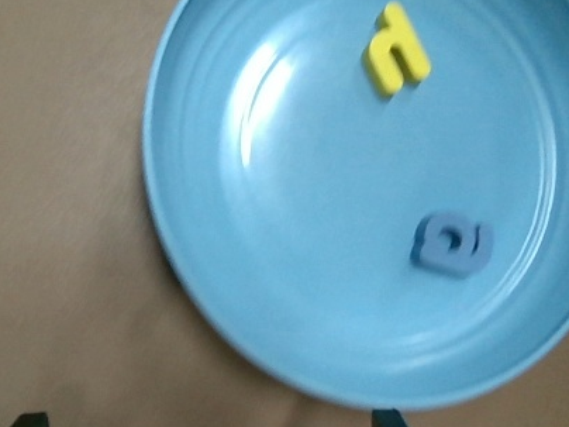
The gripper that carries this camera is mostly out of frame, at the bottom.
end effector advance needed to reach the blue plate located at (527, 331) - 5.4 cm
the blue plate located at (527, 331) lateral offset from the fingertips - right 12.3 cm
